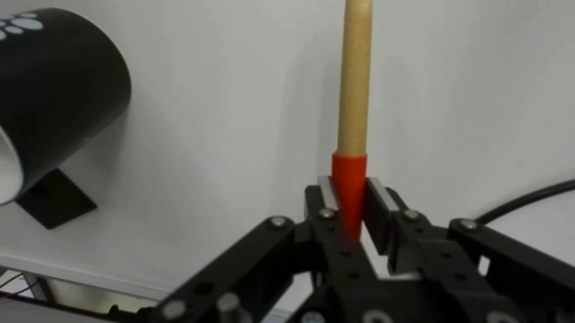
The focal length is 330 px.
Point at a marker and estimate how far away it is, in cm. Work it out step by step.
Position in the image: (353, 116)
Edges: (339, 118), (367, 120)
Span in pixels = √((367 - 339)² + (120 - 118)²) = 28 px
Physical span ≈ 1.3 cm
Depth = focal length · physical span / span in pixels = 330 · 1.3 / 28 = 15.3 cm
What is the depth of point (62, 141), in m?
0.184
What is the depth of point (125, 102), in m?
0.242
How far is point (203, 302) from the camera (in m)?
0.086
